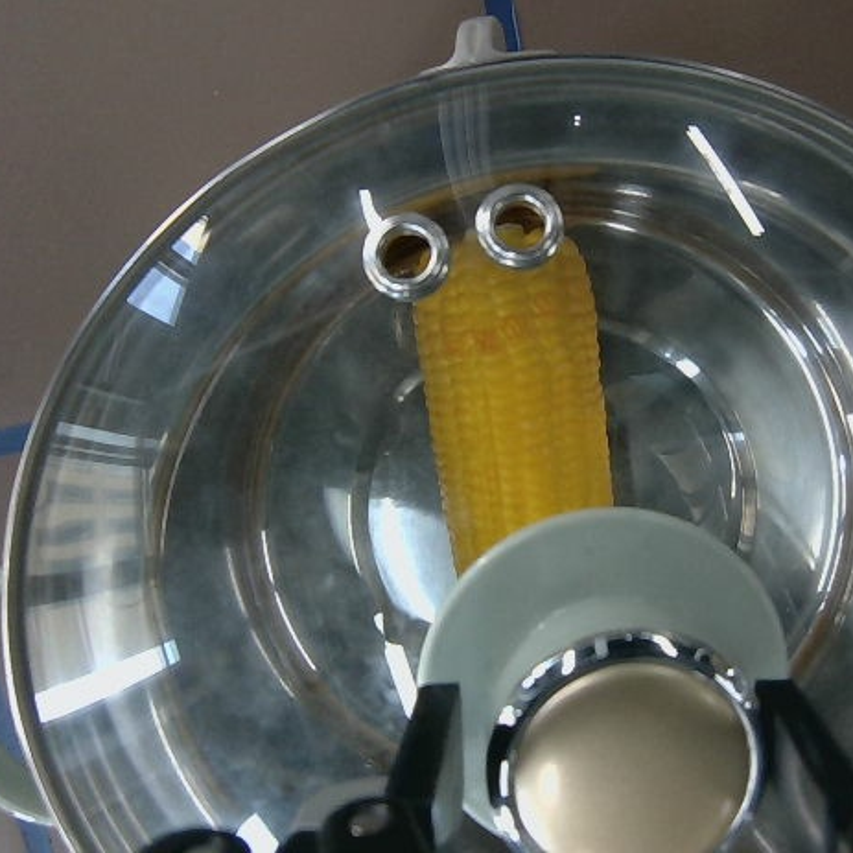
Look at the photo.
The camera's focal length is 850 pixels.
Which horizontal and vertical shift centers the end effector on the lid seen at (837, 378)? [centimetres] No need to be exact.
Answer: 8 right; 6 up
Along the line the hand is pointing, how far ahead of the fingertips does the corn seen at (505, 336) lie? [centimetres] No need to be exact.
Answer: 7
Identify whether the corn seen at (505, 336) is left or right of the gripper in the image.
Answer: left
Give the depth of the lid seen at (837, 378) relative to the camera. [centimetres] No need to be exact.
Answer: 25
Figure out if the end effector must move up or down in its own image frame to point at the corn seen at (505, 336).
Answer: up
